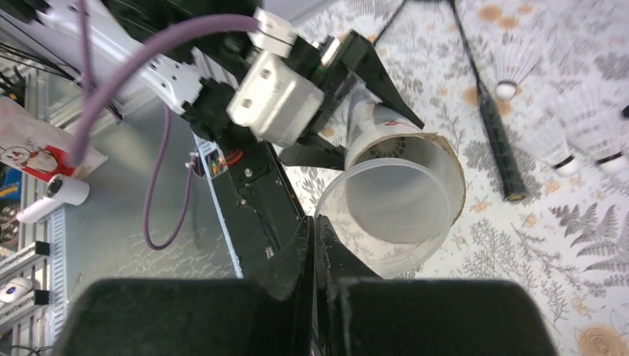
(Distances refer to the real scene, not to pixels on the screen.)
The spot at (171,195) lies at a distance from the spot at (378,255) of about 534 mm.
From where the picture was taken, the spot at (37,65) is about 637 mm away.
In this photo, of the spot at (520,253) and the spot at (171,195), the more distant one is the spot at (171,195).
